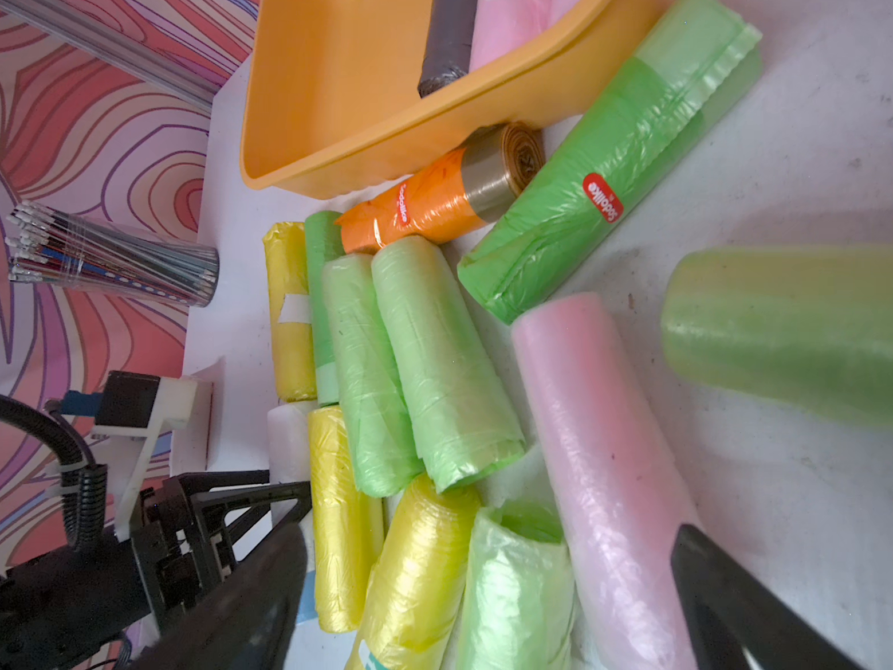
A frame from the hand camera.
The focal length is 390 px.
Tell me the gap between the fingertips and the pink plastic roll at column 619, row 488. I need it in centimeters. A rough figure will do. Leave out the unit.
7

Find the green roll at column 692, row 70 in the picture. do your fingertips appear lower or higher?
Lower

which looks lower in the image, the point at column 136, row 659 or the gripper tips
The point at column 136, row 659

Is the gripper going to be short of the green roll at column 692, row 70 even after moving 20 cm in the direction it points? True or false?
False

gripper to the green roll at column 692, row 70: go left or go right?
right

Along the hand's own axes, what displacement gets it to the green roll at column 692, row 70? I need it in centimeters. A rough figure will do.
8 to the right, 10 up, 11 forward

